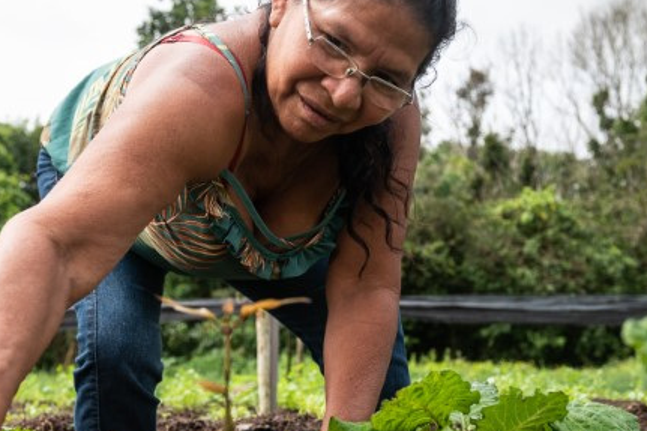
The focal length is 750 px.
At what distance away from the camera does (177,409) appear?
4.03 meters

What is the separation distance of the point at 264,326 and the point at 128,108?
8.04 feet

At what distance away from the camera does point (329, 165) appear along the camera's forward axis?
219 centimetres

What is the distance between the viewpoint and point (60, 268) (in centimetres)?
128

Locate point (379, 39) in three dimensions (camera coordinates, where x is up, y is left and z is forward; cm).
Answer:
(39, -12, 168)

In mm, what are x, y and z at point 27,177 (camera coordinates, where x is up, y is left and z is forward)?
(623, 4936, 12387)

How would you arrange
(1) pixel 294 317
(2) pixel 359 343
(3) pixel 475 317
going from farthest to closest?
(3) pixel 475 317
(1) pixel 294 317
(2) pixel 359 343

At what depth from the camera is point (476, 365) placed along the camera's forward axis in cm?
733

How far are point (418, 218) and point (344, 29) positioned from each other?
882 cm

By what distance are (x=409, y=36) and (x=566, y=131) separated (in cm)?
1555

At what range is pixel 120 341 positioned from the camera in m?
2.07

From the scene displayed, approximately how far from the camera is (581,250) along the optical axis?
10.9 metres

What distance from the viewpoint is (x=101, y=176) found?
137cm

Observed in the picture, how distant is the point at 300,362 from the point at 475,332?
4540mm

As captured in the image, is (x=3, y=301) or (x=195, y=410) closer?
(x=3, y=301)

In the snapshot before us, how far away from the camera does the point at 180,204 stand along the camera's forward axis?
1948 millimetres

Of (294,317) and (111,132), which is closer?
(111,132)

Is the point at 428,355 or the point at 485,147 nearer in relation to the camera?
the point at 428,355

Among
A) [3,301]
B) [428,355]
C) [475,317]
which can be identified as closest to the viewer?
[3,301]

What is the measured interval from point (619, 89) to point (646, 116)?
1208 mm

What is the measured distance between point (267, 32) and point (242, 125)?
29 cm

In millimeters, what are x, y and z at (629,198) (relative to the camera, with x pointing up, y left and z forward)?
(275, -5264, 13020)

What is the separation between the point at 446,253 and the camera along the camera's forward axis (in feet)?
34.1
